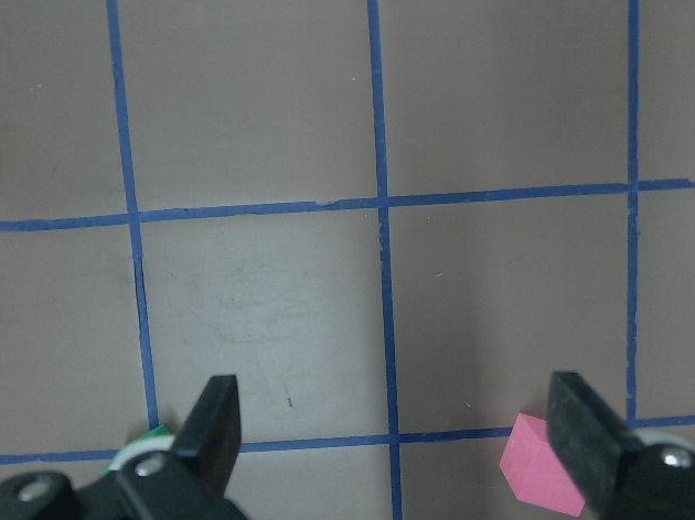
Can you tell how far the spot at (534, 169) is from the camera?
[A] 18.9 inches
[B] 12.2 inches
A
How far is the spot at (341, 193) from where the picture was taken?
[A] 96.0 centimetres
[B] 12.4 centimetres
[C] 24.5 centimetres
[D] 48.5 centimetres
D
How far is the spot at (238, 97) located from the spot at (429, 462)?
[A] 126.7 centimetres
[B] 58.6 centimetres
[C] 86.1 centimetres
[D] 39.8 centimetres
D
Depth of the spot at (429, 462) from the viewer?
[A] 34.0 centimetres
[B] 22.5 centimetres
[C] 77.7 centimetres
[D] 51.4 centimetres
D
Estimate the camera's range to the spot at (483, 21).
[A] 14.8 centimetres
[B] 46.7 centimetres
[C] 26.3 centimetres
B
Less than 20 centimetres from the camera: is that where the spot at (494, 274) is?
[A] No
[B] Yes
A
